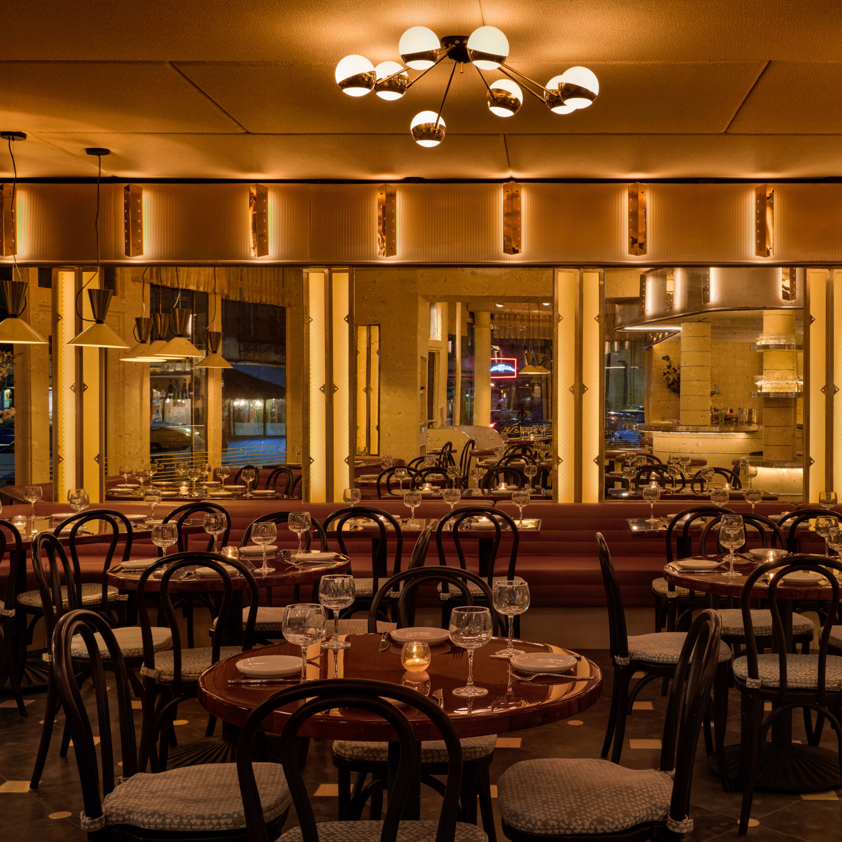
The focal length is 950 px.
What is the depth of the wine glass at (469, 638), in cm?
256.1
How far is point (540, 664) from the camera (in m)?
2.699
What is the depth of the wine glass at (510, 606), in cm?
288.9
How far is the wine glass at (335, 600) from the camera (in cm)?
300.8
